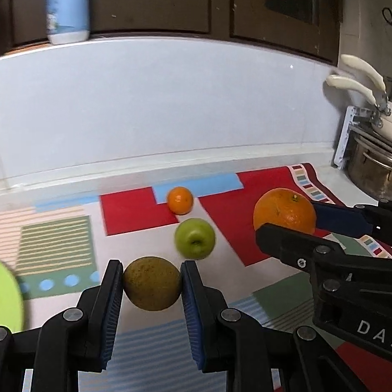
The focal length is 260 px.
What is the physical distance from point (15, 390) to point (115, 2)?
0.458 metres

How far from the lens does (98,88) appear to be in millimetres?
313

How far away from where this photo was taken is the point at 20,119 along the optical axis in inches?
11.07

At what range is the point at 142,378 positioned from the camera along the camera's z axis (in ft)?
0.574

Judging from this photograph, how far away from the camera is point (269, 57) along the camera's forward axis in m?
0.395

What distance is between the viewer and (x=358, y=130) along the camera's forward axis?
1.640 feet

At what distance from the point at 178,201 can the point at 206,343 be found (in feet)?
0.969

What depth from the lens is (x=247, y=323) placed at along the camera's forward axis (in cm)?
7.6

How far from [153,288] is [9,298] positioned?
0.207 m

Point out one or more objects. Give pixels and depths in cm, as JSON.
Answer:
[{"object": "green apple", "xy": [195, 238], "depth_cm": 28.5}, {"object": "brownish-green round fruit", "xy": [152, 283], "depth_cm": 10.1}, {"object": "small orange", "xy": [180, 200], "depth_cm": 36.2}]

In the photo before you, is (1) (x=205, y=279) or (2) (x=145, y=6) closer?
(1) (x=205, y=279)

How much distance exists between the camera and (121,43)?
292 millimetres

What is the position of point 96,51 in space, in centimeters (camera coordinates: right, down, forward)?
(-12.5, -19.7, 28.3)

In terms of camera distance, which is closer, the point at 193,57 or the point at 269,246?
the point at 269,246

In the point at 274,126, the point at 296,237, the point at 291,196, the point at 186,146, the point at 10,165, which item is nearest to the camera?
the point at 296,237

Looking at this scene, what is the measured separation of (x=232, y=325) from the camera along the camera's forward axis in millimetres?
74

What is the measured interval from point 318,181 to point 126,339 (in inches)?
18.77

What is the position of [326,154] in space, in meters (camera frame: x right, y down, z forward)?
(0.331, -0.105, 0.576)
